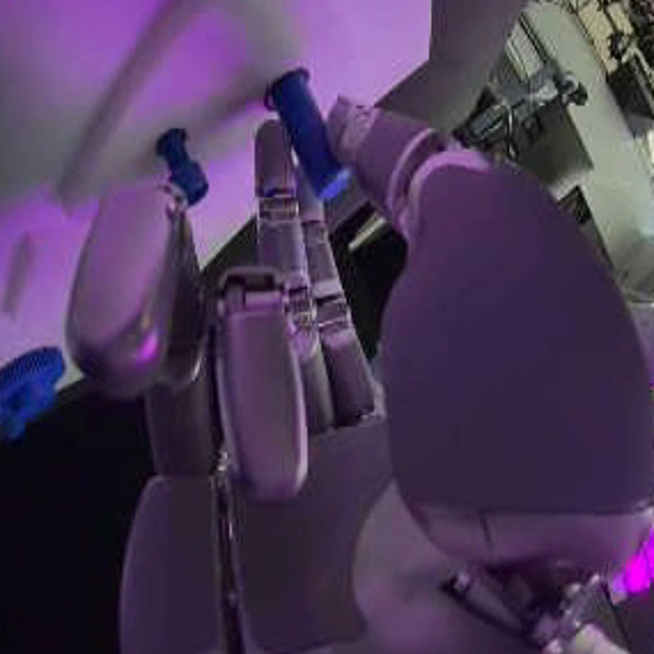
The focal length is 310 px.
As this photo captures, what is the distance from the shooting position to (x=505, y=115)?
104.1 cm

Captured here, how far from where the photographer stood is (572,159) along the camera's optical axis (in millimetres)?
1022

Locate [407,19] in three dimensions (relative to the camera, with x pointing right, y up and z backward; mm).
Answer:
(38, 128, -121)

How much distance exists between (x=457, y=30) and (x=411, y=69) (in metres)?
0.044

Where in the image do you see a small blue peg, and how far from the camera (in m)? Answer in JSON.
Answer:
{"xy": [310, 136], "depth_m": 0.106}

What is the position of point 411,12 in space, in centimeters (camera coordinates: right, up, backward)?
(4.0, 12.8, -11.7)

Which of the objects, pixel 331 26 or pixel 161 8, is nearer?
pixel 161 8

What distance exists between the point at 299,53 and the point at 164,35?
59 millimetres

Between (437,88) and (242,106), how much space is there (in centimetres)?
23.2

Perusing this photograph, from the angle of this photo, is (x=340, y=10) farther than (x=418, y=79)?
No

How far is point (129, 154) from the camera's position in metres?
0.090

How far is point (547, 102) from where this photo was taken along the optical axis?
3.348 feet

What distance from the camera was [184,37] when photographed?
0.065 m

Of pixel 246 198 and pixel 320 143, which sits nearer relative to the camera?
pixel 320 143

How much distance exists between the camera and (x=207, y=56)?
76 millimetres

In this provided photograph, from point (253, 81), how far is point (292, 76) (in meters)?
0.016

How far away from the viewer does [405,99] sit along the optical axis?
228 mm

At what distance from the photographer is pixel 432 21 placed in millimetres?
136
